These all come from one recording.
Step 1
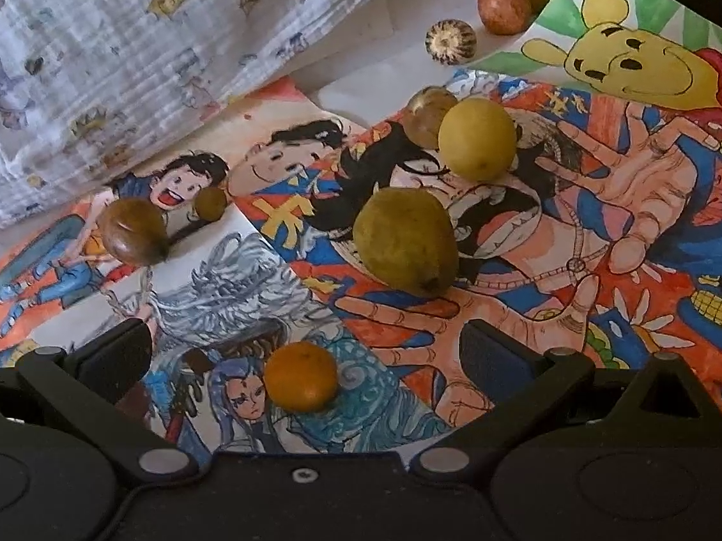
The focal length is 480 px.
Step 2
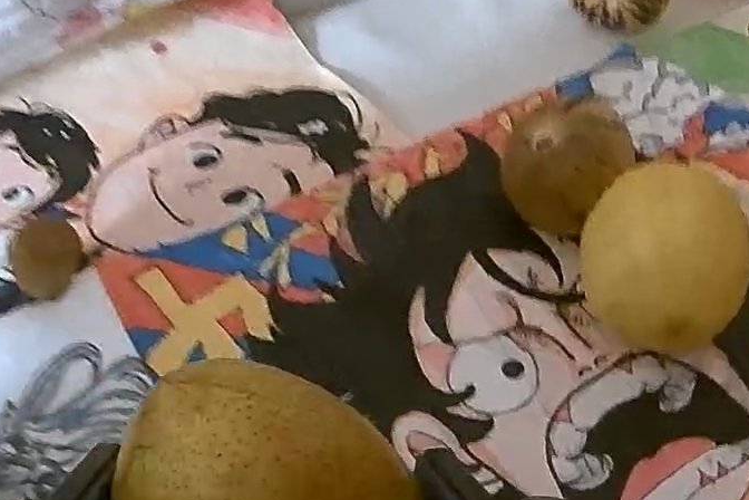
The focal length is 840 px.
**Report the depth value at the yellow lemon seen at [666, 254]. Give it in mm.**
222 mm

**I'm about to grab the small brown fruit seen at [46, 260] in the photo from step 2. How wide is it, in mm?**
28 mm

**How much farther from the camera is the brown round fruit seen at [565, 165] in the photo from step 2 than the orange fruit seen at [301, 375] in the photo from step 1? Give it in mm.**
41 mm

